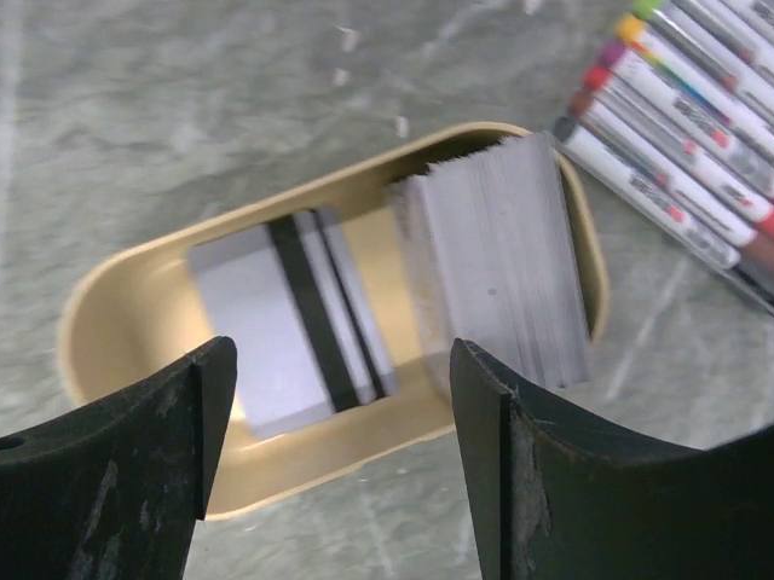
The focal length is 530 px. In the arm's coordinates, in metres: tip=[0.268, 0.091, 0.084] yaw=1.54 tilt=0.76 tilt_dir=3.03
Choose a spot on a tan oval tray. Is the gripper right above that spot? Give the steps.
Tan oval tray: pixel (132, 325)
Where the gripper would land: (335, 310)
Gap right in the picture ≈ -0.082 m
Gap up in the picture ≈ -0.004 m
Picture right, in the arm's axes = (cos(yaw), sin(yaw)) = (cos(1.54), sin(1.54)) = (0.031, 1.000)
Picture up, in the arm's axes = (-sin(yaw), cos(yaw)) = (-1.000, 0.031)
Move = gap right × picture right + gap up × picture up = -0.082 × (0.031, 1.000) + (-0.004) × (-1.000, 0.031) = (0.001, -0.082) m
New position = tip + move = (0.268, 0.091) + (0.001, -0.082) = (0.269, 0.009) m
Distance to move = √(0.001² + (-0.082)²) = 0.082 m
Lined up (within 0.02 m)? 0.082 ≥ 0.02, so no
